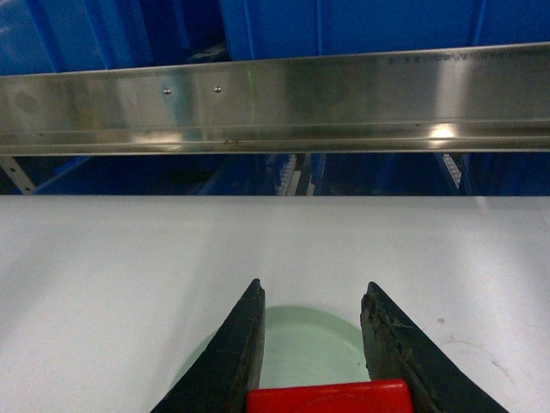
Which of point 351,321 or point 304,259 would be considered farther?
point 304,259

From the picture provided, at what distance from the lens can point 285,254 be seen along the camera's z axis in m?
0.40

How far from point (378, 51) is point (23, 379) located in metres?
0.45

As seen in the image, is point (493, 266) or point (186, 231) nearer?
point (493, 266)

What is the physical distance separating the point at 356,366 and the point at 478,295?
14.6cm

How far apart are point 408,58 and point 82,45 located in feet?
1.08

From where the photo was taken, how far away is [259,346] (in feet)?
0.29

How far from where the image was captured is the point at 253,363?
3.13 inches

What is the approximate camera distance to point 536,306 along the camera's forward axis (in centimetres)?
31.9

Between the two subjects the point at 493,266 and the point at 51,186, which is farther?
the point at 51,186

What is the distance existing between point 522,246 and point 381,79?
0.24 metres

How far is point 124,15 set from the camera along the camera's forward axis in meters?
0.35

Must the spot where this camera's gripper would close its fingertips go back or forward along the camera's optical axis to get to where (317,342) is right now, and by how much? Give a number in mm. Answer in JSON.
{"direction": "forward", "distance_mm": 205}

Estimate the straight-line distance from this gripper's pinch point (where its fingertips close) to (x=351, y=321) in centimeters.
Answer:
24.1

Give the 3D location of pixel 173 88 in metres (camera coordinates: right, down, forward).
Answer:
(-0.115, -0.135, 0.366)

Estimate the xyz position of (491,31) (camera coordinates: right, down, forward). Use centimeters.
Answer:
(18.2, -15.9, 29.7)

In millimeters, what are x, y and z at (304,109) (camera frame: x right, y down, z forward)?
(25, -109, 356)

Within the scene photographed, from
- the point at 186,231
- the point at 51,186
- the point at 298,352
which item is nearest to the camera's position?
the point at 298,352

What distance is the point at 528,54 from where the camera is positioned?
0.977ft

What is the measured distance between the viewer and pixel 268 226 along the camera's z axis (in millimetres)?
433

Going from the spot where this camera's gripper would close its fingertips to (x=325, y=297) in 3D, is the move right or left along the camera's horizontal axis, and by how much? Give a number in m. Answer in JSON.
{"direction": "right", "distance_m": 0.036}

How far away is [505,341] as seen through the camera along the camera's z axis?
0.30 m

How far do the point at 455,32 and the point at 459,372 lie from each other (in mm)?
326

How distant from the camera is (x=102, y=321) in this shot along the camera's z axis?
0.35 m

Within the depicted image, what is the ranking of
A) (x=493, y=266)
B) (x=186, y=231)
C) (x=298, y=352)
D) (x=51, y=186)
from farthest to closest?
(x=51, y=186), (x=186, y=231), (x=493, y=266), (x=298, y=352)

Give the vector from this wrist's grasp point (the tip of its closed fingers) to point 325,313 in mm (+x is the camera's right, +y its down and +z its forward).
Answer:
(31, 66, 210)

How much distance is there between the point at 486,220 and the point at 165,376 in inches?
15.10
